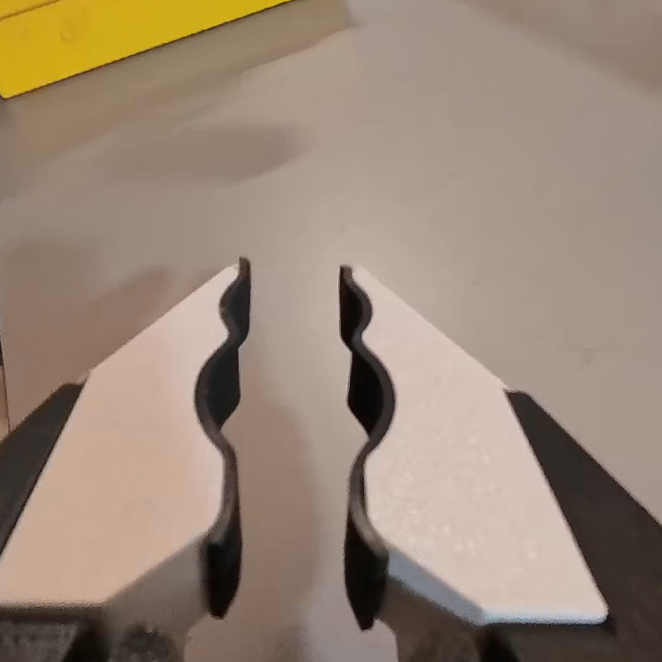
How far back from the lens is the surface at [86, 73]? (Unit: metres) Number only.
0.419
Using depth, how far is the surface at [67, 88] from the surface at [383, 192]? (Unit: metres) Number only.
0.263
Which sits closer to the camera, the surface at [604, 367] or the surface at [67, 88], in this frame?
surface at [604, 367]
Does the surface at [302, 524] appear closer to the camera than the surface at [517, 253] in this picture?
yes
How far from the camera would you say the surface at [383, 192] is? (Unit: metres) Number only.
0.289
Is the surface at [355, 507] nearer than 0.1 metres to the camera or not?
yes
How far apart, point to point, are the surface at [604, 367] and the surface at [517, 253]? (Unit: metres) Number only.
0.062
